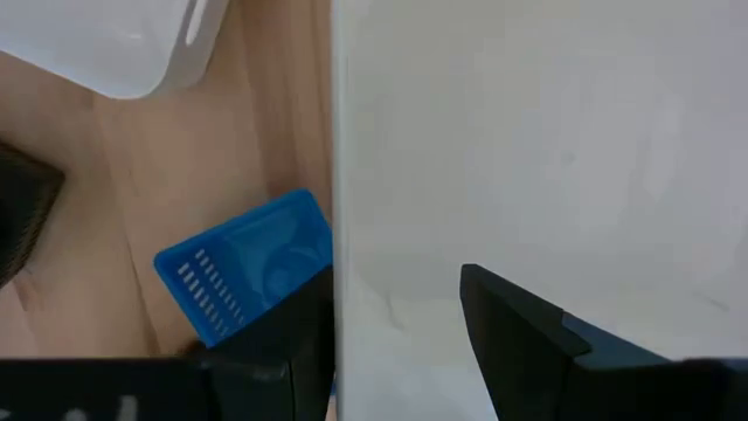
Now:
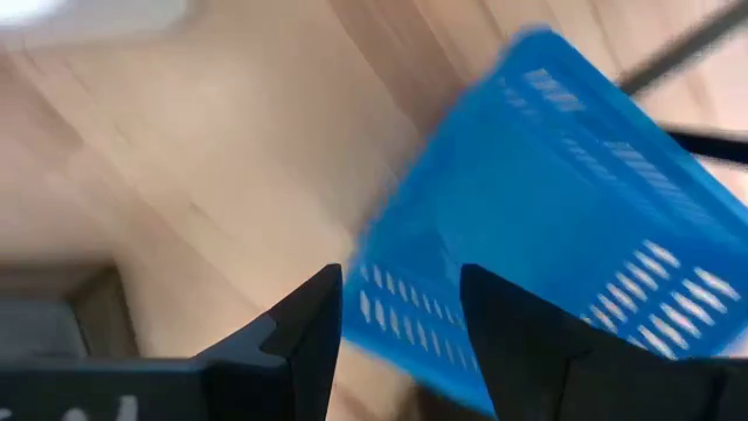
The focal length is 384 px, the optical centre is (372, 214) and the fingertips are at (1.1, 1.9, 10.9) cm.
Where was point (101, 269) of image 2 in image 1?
[56, 172]
